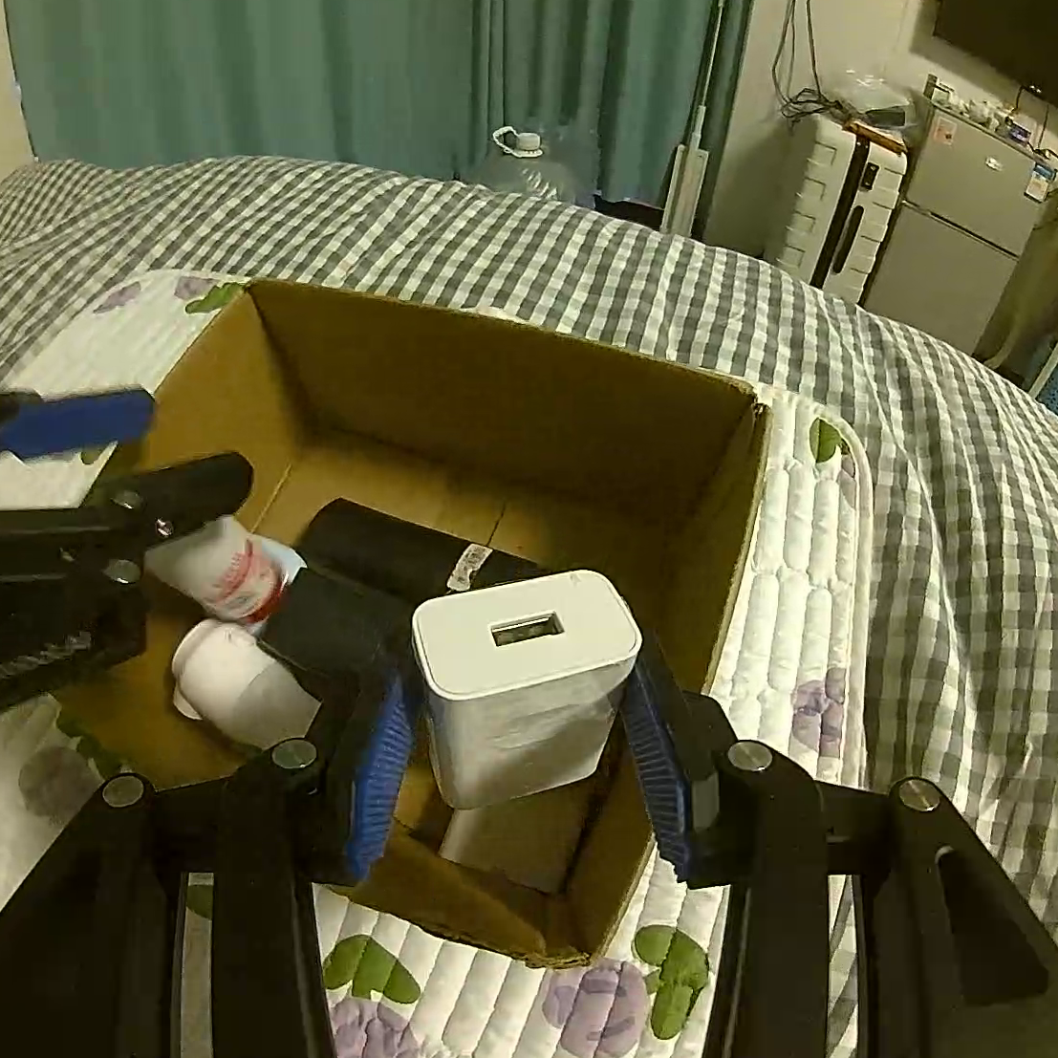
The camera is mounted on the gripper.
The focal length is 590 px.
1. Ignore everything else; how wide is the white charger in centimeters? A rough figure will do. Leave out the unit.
4
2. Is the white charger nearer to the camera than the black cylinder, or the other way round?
white charger
